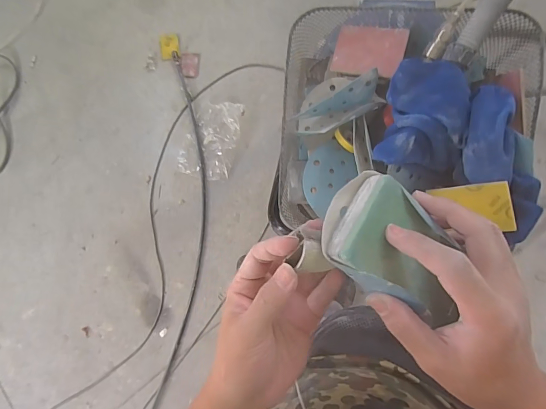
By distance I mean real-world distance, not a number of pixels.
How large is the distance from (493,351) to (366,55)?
448 millimetres

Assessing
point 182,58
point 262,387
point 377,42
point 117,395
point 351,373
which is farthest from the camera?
point 182,58

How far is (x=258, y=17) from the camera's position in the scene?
1.443 metres

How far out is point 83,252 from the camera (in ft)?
4.581

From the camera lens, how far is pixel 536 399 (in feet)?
0.793

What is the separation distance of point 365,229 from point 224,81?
1.316 metres

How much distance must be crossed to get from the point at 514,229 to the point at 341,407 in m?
0.340

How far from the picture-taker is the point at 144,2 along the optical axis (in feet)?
4.839

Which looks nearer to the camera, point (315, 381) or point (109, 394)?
point (315, 381)

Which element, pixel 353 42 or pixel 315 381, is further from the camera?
pixel 353 42

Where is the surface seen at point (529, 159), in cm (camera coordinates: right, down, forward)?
(32.8, -5.7, 46.8)

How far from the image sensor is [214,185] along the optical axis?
137.1 cm

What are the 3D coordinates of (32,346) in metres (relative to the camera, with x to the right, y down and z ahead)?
(-0.922, 0.546, 1.377)

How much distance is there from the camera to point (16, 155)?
4.801 ft

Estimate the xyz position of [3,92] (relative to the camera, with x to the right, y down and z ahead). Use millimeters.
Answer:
(-1117, -464, 1497)

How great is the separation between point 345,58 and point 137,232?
3.636 ft

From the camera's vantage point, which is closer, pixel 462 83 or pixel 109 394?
pixel 462 83

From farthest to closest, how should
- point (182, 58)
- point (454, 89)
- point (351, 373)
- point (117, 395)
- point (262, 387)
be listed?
1. point (182, 58)
2. point (117, 395)
3. point (454, 89)
4. point (351, 373)
5. point (262, 387)

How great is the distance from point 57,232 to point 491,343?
60.47 inches

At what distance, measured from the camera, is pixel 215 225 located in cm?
138.2

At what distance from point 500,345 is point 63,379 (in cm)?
156.7

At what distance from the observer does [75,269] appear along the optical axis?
4.554 feet

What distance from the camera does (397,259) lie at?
25.8cm
